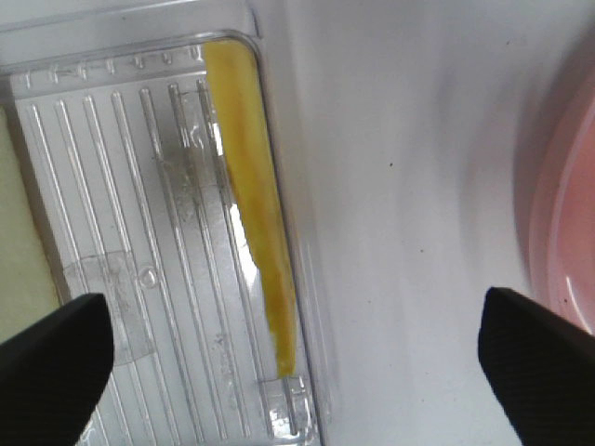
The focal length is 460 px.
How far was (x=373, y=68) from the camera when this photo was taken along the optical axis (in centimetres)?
17.7

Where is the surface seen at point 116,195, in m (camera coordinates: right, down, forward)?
(-0.073, -0.003, 0.188)

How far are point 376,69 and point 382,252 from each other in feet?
0.246

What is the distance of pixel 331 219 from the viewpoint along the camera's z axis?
7.52 inches

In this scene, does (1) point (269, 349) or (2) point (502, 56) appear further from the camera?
(1) point (269, 349)

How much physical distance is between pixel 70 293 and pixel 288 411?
0.360 feet

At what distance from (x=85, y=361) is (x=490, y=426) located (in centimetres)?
18.8

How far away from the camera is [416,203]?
190 mm

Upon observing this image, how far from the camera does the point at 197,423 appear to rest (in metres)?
0.213

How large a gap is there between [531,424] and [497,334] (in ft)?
0.066

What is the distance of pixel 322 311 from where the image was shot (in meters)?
0.201

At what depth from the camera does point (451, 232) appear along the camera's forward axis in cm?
19.3

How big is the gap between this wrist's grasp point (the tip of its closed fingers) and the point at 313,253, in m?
0.074

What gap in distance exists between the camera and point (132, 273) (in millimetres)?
195

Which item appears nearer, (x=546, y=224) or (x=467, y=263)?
(x=546, y=224)

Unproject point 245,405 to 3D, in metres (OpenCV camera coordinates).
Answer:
(-0.023, 0.093, 0.211)

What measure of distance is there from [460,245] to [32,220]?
6.83 inches

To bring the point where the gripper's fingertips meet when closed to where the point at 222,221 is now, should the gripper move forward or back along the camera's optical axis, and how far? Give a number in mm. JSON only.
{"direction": "forward", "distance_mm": 70}

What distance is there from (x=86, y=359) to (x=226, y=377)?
11.0cm

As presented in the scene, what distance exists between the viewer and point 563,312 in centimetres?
19.0

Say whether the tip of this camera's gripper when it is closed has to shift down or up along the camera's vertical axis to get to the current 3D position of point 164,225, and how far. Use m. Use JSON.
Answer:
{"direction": "up", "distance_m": 0.022}

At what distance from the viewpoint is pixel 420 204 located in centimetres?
19.0

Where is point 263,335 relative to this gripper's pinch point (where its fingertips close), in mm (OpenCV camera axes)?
(-14, 27, 82)

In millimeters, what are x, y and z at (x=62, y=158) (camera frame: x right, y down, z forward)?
(-93, -18, 184)
